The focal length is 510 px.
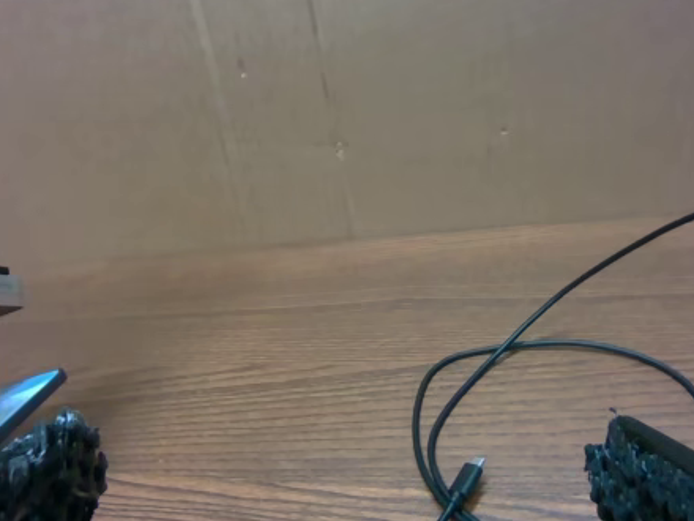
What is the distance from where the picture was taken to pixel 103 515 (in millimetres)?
335

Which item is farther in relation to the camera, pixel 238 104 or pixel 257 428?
pixel 238 104

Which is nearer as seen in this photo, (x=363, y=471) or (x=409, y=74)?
(x=363, y=471)

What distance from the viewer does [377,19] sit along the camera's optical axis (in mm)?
551

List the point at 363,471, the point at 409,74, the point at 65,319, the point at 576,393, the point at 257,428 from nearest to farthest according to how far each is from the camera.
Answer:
the point at 363,471 → the point at 576,393 → the point at 257,428 → the point at 409,74 → the point at 65,319

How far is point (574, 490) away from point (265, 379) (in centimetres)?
24.8

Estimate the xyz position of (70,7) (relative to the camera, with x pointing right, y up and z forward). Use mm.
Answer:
(-340, 311, 625)

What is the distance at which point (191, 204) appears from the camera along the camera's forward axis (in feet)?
2.301

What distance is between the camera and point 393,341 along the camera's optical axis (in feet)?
1.463

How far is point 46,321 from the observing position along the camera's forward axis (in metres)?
0.616

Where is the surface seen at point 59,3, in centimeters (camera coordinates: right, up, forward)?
(-35.4, 31.6, 62.7)

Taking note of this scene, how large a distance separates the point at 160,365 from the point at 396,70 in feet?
1.301

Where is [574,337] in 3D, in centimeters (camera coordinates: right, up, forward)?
(18.3, -6.1, 40.6)

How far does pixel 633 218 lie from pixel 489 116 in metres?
0.200

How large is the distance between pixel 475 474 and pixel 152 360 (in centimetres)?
33.0

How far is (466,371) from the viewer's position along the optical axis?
39.4 cm

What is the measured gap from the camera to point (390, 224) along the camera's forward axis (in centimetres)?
64.6

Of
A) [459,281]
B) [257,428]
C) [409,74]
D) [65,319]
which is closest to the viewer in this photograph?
[257,428]

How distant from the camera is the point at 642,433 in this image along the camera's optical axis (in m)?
0.083

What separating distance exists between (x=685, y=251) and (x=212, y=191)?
1.810 ft

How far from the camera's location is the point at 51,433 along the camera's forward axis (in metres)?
0.082

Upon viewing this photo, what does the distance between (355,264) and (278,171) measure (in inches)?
6.36

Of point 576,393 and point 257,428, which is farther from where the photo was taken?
point 257,428
